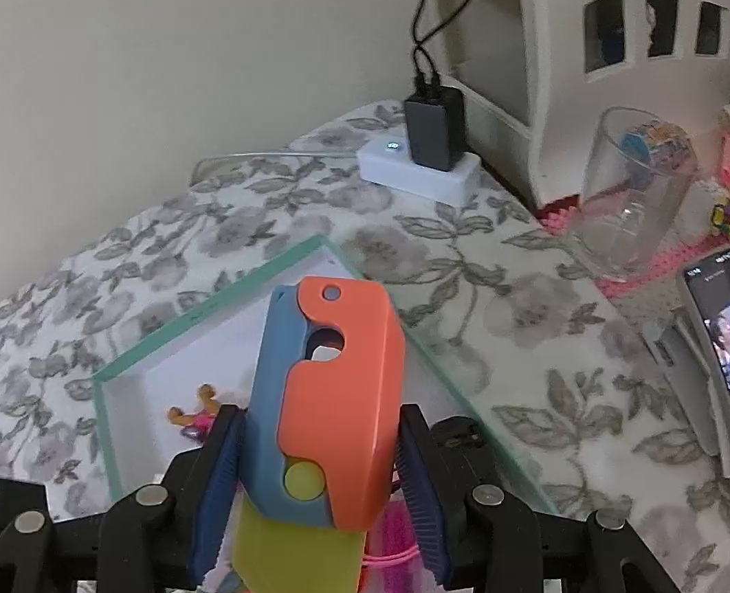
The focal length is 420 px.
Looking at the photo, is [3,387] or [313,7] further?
[313,7]

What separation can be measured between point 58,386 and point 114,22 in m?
0.41

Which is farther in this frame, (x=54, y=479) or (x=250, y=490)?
(x=54, y=479)

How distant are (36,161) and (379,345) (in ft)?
1.76

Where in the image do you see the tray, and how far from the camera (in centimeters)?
(238, 295), 32.9 centimeters

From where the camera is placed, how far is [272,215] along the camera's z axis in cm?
40.8

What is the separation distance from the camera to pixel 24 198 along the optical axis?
41.5 cm

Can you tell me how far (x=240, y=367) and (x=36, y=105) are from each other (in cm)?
41.5

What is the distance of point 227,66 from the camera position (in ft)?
1.43

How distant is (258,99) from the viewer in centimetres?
47.8

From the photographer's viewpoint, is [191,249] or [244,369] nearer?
[244,369]

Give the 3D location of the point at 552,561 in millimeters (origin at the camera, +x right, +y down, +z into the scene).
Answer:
(38, 51, 65)

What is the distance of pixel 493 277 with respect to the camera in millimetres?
313

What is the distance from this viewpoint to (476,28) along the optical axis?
50.6cm

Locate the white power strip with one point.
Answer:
[414, 180]

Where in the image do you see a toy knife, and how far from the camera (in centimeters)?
(328,439), 10.5 centimeters

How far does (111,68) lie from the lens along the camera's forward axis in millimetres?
374

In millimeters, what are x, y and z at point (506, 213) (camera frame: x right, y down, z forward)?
(124, -72, 351)

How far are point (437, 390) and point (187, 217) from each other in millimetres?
339

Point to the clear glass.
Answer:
(630, 195)

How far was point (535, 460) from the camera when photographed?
225 mm
